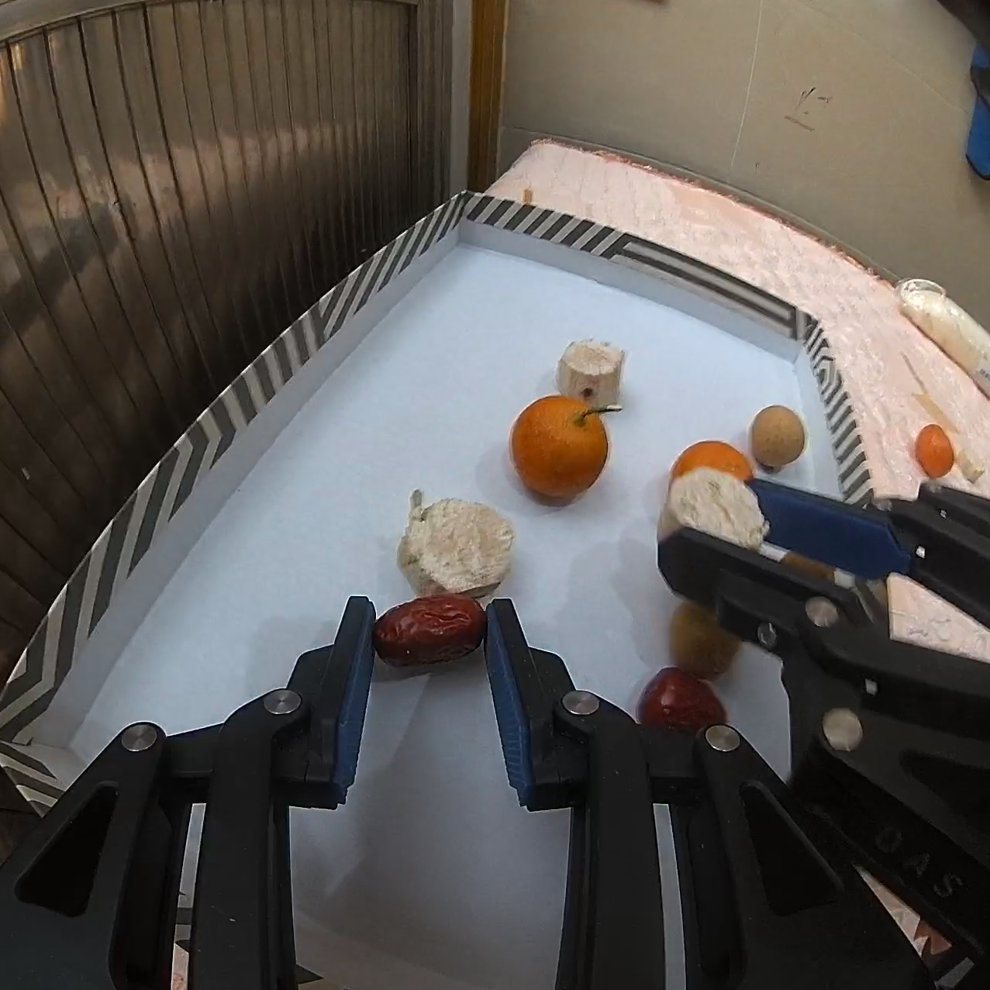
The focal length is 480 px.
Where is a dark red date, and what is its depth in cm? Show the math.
Pixel: (430, 631)
Endpoints: (424, 597), (434, 664)
Span in the image = √((434 − 424)² + (664 − 597)²) = 68 px
Actual span ≈ 1.7 cm
Distance = focal length × actual span ÷ span in the image = 480 × 1.7 ÷ 68 = 12.0 cm
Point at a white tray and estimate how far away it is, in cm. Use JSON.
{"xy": [294, 344], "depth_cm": 15.9}
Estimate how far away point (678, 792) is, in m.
0.061
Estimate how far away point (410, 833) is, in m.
0.099
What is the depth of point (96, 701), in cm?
11.2
